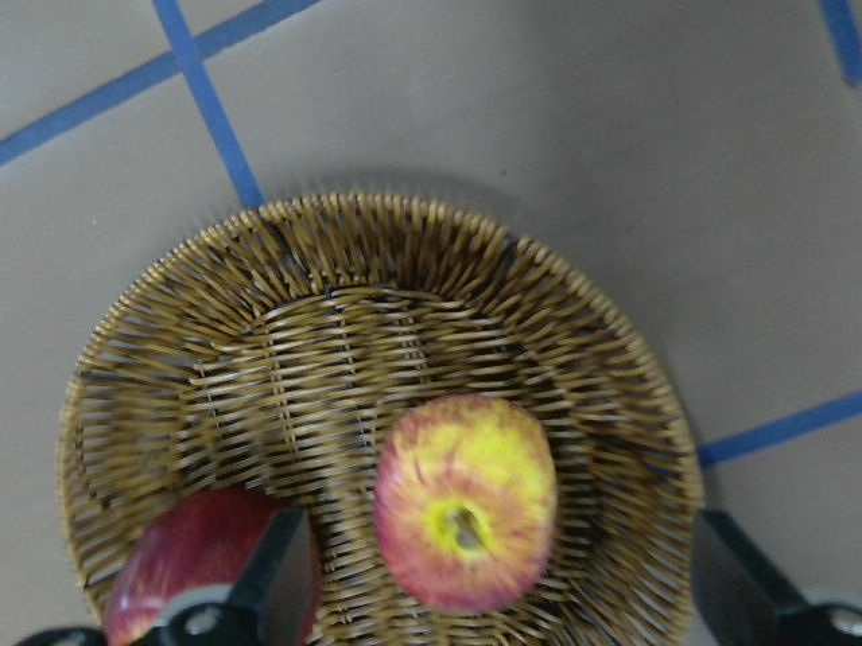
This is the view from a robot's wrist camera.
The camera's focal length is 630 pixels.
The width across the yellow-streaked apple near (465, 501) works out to 6.5 cm.
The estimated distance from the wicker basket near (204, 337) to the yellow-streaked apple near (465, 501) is 13.5 cm.
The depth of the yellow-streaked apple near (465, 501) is 21.0 cm.
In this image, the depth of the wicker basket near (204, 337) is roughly 26.8 cm.
